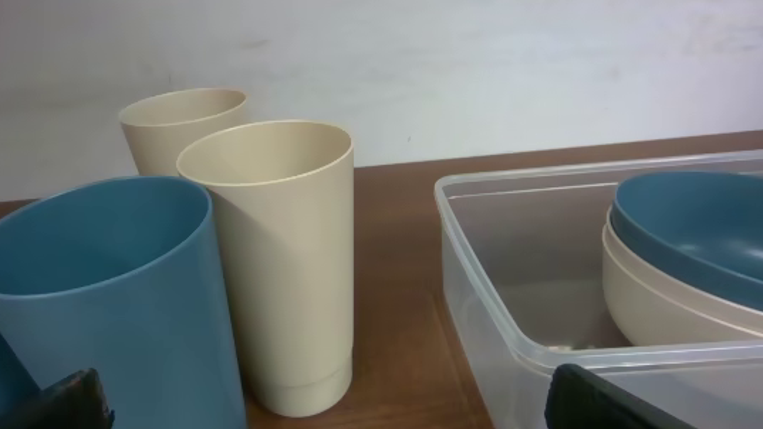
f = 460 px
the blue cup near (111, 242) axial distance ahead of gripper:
0.142 meters
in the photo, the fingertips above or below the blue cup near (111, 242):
Below
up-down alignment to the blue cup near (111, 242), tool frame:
Down by 0.040 meters
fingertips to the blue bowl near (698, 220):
0.378 meters
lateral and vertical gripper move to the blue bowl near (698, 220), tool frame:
Right by 0.278 meters / down by 0.076 meters
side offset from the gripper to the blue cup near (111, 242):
Left by 0.116 meters
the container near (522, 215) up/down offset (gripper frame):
Down by 0.077 meters
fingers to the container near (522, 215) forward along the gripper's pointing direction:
0.257 meters
